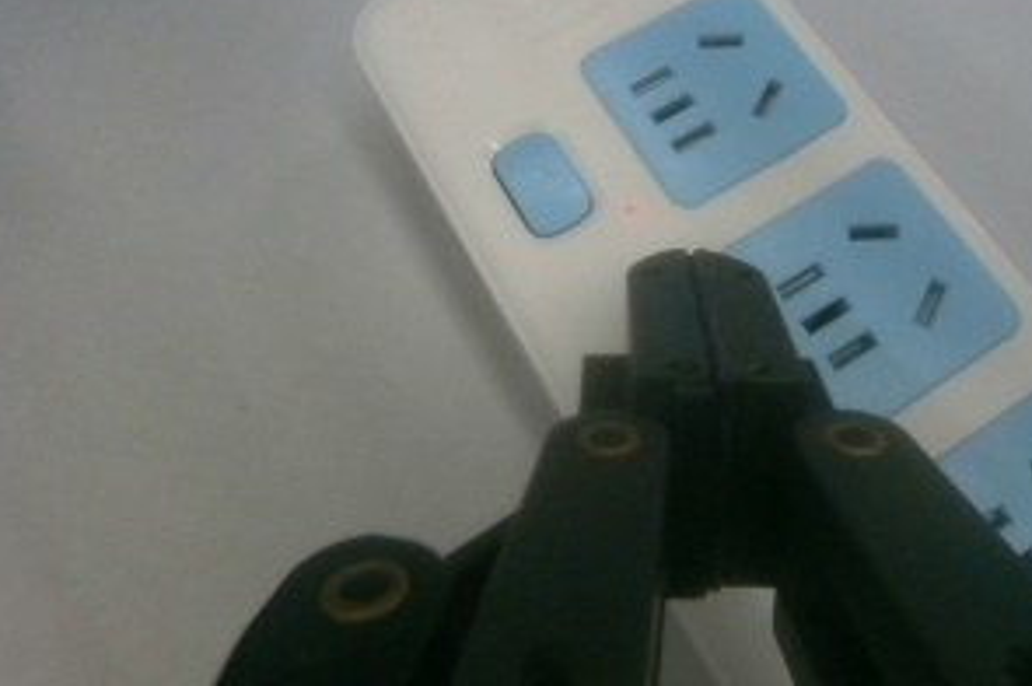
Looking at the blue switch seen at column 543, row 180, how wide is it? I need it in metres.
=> 0.012 m
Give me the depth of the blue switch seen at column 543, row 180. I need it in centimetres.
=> 12.2 cm
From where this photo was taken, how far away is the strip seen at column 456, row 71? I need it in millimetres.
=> 130 mm
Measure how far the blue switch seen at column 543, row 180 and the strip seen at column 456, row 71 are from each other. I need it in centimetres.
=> 2.6 cm
